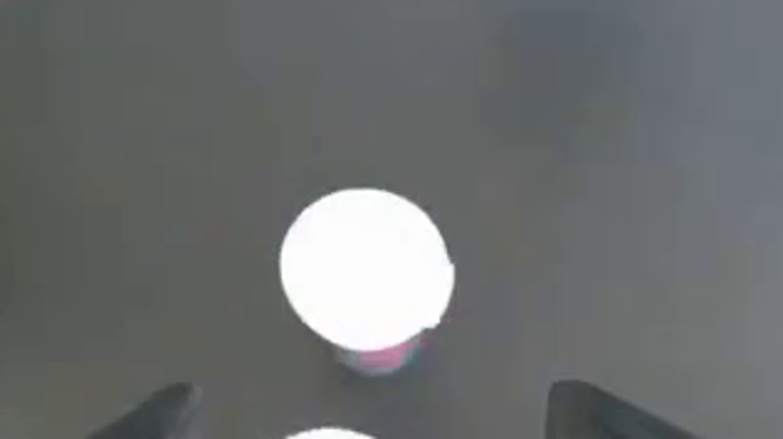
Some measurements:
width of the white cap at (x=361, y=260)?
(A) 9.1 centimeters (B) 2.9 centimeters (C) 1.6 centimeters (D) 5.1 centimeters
(B) 2.9 centimeters
